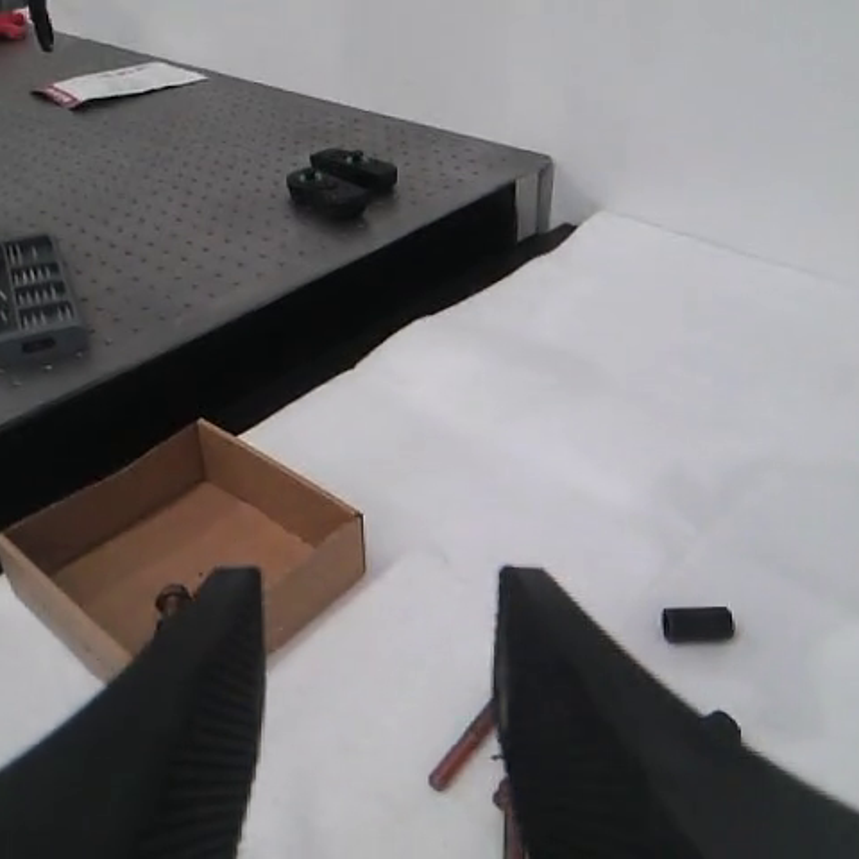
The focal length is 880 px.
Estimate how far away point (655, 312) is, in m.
0.767
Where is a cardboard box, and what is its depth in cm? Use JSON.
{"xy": [203, 501], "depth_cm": 58.6}
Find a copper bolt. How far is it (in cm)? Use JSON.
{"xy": [442, 779], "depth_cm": 41.5}
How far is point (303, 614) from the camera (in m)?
0.493
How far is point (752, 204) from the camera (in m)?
0.818
